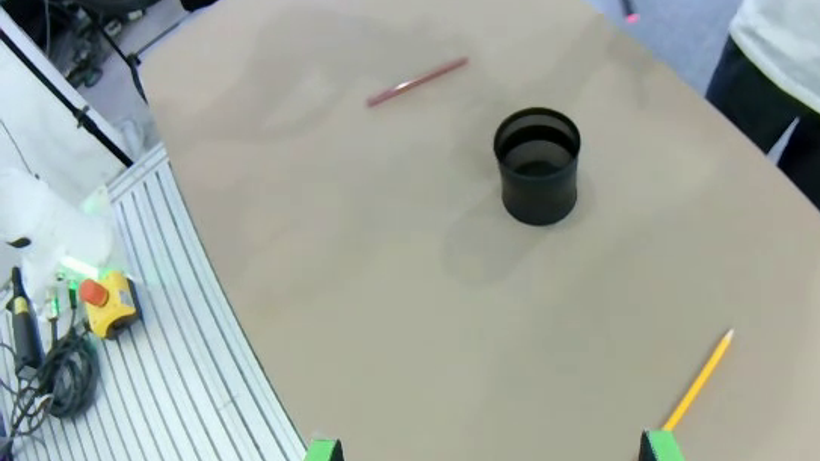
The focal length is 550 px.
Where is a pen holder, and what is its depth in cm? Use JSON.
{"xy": [535, 142], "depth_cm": 55.1}
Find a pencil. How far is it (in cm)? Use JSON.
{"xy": [719, 351], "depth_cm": 50.9}
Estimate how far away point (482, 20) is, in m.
0.69
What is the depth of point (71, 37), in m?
2.32
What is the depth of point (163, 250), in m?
0.79
